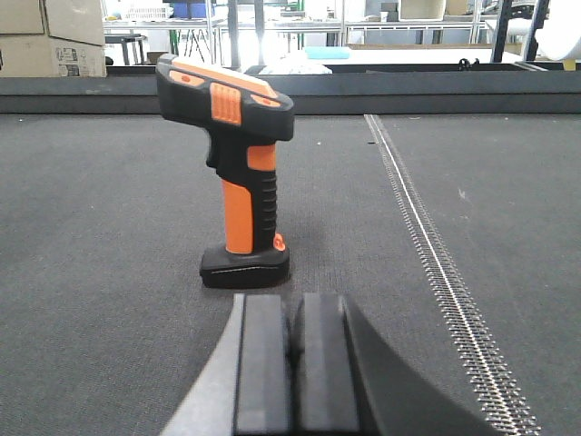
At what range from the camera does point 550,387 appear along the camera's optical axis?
0.28 m

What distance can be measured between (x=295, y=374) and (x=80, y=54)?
1.21 metres

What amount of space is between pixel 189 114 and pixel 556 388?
0.985 feet

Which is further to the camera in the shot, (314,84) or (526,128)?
(314,84)

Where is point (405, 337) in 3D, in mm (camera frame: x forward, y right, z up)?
(327, 87, -97)

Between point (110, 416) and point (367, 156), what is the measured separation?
53.1 centimetres

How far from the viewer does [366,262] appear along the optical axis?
1.386 feet

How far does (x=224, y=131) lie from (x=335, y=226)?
200mm

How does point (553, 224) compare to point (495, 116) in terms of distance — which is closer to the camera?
point (553, 224)

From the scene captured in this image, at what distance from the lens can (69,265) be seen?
0.42 meters

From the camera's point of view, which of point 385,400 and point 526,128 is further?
point 526,128

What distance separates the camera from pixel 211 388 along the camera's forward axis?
0.08 m

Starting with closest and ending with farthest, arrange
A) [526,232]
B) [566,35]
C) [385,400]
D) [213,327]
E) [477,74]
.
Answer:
1. [385,400]
2. [213,327]
3. [526,232]
4. [477,74]
5. [566,35]

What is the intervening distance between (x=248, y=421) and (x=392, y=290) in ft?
1.06

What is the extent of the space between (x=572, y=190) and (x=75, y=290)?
575 mm

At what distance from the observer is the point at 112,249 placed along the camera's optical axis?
453 millimetres

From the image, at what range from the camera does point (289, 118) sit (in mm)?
330

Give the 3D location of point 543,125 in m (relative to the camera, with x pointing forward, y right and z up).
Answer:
(0.836, 0.477, 0.145)

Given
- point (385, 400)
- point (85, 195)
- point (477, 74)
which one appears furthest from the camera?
point (477, 74)

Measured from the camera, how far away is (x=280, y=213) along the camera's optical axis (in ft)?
1.73

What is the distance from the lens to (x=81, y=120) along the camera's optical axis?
951 mm

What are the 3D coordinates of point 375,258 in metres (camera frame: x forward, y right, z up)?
(0.427, 0.085, -0.052)

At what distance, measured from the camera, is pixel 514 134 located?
0.79 m
